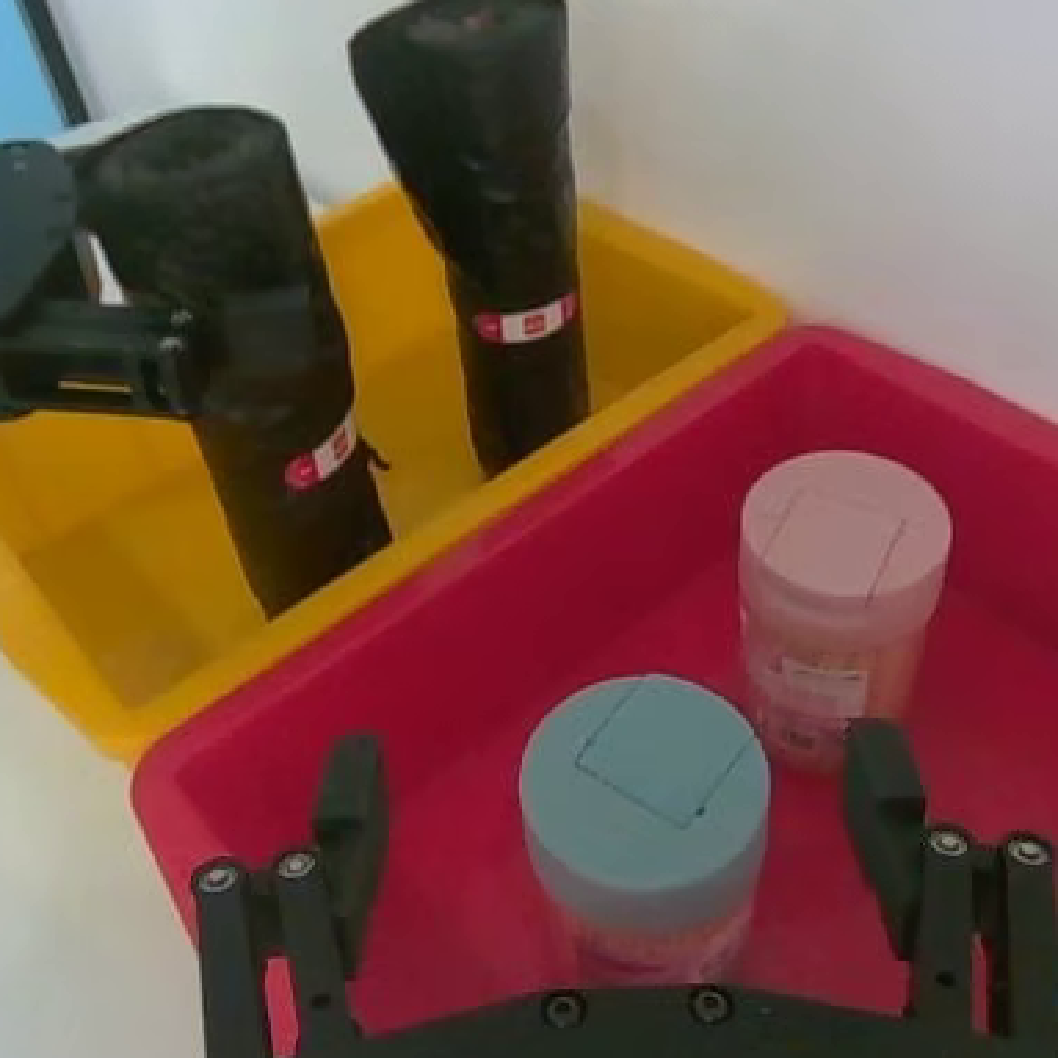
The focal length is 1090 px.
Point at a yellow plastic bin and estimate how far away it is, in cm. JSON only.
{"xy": [78, 531], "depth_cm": 39.2}
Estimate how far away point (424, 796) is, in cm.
30.1
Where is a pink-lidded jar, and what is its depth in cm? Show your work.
Position in the image: (846, 545)
Edge pixels: (741, 611), (932, 611)
Size in pixels = 932 − 741 = 191 px
Physical size ≈ 4.4 cm
Depth = focal length × physical size ÷ size in pixels = 1090 × 4.4 ÷ 191 = 25.1 cm
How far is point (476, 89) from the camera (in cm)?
27.8
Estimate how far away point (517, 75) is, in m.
0.280
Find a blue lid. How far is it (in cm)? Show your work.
Position in the image: (642, 788)
Edge pixels: (645, 678), (645, 926)
Size in pixels = 926 − 678 = 248 px
Physical size ≈ 4.9 cm
Depth = focal length × physical size ÷ size in pixels = 1090 × 4.9 ÷ 248 = 21.5 cm
